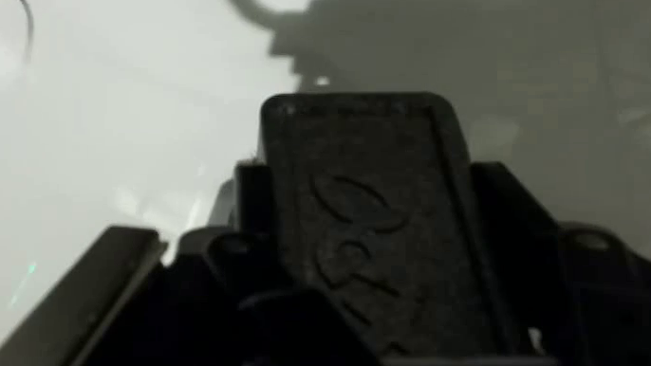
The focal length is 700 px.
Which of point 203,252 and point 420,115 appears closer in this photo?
point 203,252

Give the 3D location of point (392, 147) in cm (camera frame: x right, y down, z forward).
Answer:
(1.5, -0.8, 16.2)

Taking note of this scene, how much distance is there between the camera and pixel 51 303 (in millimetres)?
102

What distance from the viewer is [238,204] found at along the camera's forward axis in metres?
0.141

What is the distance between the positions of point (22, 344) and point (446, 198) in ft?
0.307

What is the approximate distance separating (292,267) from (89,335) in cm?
5.1

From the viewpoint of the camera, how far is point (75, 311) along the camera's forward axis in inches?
3.94

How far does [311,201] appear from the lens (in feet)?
0.493

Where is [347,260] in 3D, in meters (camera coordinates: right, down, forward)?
(0.004, 0.016, 0.143)

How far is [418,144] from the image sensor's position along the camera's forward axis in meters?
0.163

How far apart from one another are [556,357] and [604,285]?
13 millimetres

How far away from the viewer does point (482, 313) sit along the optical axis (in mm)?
140

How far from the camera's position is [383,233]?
0.485ft

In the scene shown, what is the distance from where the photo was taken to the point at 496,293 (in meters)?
0.141

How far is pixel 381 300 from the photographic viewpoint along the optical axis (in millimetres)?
138

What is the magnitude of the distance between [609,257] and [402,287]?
0.037m

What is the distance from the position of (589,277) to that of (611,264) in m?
0.010

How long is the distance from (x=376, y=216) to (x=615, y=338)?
0.196 ft

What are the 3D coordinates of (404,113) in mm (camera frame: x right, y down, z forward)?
(19, -17, 169)
